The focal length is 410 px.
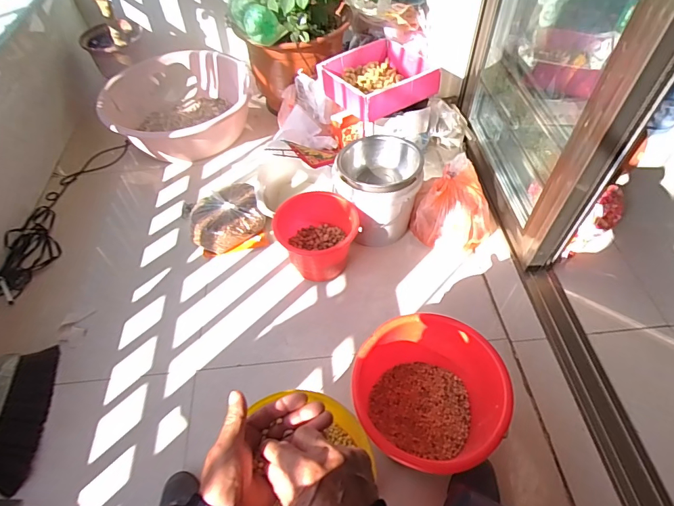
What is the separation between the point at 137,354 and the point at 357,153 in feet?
2.565

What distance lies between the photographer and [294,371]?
1.020 meters

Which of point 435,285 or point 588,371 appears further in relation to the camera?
point 435,285

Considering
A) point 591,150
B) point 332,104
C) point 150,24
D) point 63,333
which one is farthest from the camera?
point 150,24

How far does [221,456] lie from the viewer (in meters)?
0.384

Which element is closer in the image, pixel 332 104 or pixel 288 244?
pixel 288 244

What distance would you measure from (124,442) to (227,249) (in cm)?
54.8

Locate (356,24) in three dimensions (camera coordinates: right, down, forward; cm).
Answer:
(7.2, -85.0, 151.1)

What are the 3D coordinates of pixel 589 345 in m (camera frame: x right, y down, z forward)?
(0.625, 0.228, 1.007)

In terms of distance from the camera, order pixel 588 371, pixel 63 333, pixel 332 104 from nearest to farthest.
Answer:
pixel 588 371, pixel 63 333, pixel 332 104

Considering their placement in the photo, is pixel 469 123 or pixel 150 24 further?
pixel 150 24

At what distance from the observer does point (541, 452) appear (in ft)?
2.871

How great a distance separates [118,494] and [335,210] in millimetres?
844

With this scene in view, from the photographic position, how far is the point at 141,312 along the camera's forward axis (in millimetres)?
1110

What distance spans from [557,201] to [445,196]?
0.900 ft

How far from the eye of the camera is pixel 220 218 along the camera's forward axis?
3.890ft

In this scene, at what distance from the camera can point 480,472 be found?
33.09 inches

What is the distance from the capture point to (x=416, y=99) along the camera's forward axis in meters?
1.275

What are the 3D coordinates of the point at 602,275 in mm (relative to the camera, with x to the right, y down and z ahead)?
(743, 63, 1139)

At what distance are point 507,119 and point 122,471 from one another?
136.4 cm

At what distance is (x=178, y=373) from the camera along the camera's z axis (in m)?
1.009

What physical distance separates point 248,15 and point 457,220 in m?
0.878

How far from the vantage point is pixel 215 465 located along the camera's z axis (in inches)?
14.99
